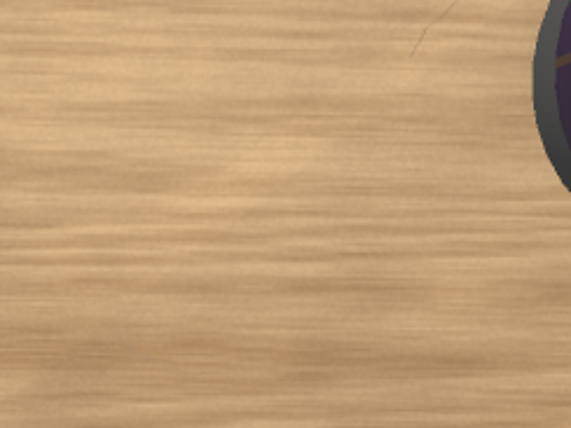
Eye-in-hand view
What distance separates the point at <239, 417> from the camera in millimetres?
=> 149 millimeters
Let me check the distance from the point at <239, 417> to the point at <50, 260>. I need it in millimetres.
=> 37 millimeters
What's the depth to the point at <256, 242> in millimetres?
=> 148 millimeters
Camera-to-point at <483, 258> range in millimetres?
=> 146 millimeters
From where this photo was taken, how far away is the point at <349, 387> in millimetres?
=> 148 millimeters
